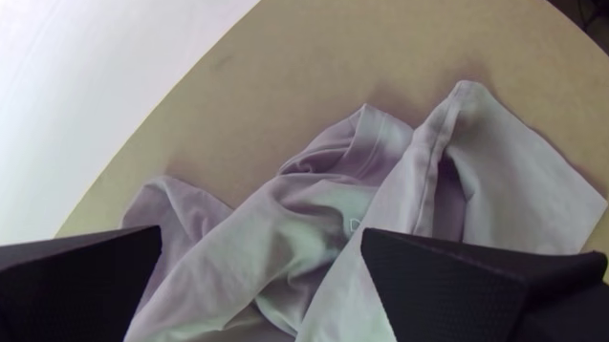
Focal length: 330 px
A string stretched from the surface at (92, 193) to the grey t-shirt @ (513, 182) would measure 59 centimetres.
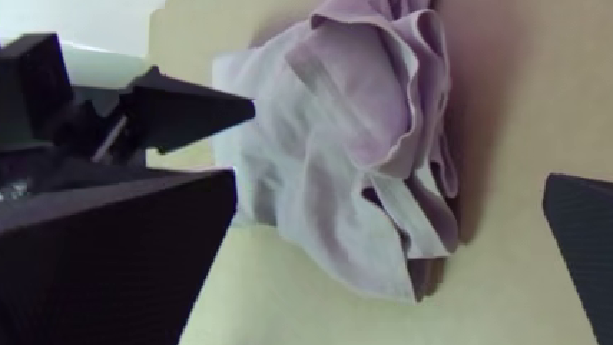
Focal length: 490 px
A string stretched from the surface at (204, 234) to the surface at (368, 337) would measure 33 centimetres.
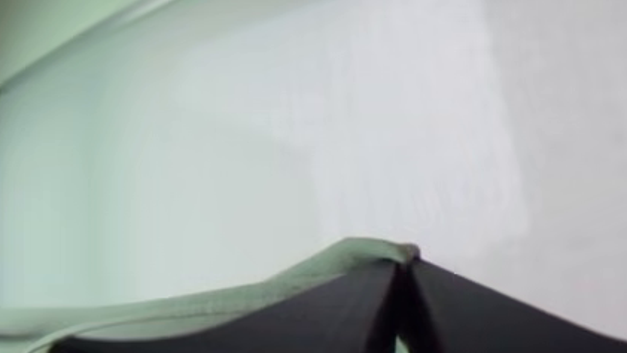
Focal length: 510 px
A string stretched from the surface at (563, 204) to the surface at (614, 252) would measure 9 centimetres.
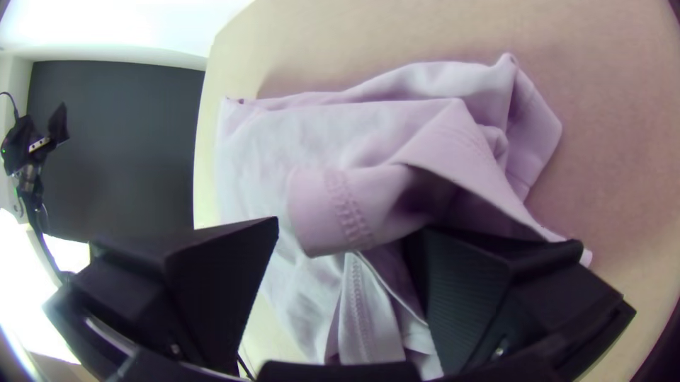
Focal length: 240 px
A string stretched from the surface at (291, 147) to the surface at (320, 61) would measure 9 centimetres.
